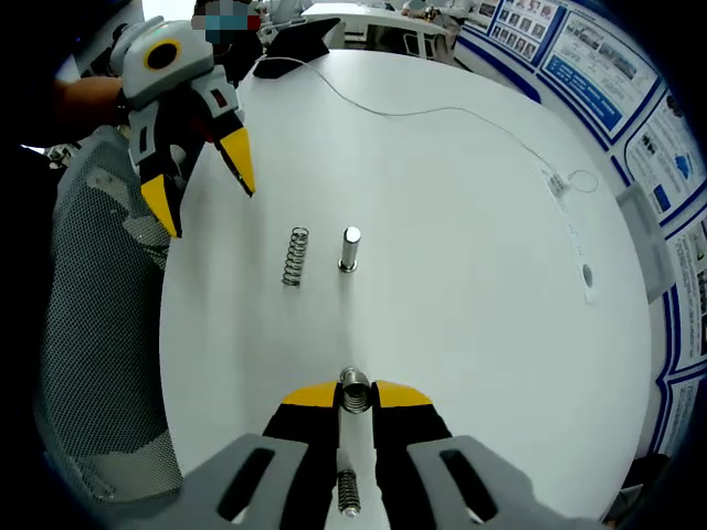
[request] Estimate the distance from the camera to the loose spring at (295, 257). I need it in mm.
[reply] It's 201 millimeters away.
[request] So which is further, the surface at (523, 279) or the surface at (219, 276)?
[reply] the surface at (523, 279)
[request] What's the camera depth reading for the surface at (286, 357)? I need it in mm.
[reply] Estimated at 178 millimeters.
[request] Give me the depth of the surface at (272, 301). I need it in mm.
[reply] Looks like 192 millimeters.
